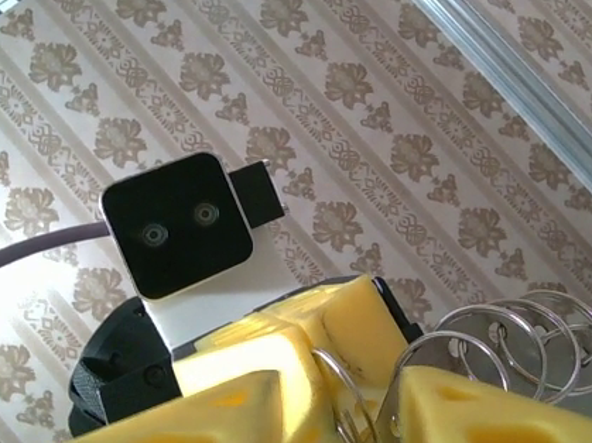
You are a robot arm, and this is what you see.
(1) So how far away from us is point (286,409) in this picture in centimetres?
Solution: 10 cm
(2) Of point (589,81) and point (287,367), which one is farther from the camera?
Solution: point (589,81)
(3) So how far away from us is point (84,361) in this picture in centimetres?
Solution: 25 cm
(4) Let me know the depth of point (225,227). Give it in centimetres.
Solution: 19 cm
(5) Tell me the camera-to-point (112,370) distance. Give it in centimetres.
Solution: 24 cm
